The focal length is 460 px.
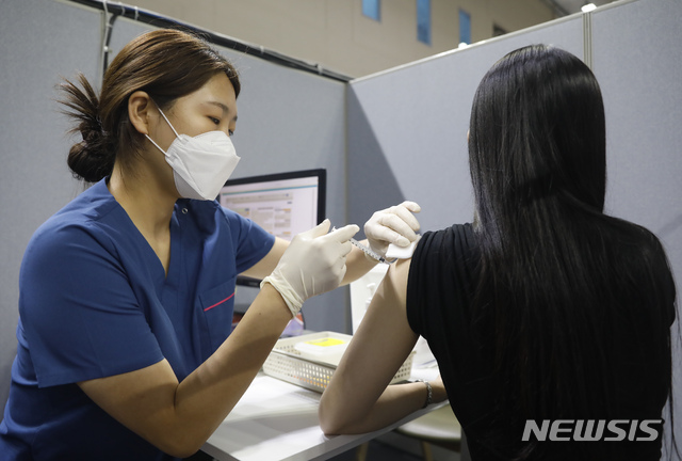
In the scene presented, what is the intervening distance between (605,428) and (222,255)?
807 mm

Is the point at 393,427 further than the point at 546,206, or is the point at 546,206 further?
the point at 393,427

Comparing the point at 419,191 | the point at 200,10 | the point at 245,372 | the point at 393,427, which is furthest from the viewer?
the point at 200,10

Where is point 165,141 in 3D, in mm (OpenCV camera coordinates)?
(-350, -178, 923)

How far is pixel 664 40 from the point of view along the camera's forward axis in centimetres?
125

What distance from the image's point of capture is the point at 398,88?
1851 millimetres

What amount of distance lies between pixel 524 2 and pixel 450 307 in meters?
5.89

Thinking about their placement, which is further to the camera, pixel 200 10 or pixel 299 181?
pixel 200 10

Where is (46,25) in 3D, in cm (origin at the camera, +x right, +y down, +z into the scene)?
(-83, -58, 130)

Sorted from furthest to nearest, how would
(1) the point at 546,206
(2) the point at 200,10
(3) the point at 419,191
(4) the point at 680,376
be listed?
(2) the point at 200,10, (3) the point at 419,191, (4) the point at 680,376, (1) the point at 546,206

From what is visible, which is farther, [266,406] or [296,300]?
[266,406]

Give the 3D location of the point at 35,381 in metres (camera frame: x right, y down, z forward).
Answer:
(-0.53, 0.26, 0.80)

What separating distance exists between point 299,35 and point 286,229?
1.96 metres

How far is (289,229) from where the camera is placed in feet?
5.19

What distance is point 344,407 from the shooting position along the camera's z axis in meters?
0.82

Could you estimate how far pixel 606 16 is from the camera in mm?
1346

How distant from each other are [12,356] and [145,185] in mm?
721

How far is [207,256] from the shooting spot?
103cm

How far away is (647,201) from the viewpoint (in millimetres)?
1288

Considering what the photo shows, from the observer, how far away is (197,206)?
3.69 feet

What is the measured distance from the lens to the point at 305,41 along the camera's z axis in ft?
10.2

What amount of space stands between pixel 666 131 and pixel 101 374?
1.45 m

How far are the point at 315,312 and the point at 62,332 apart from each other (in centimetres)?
131
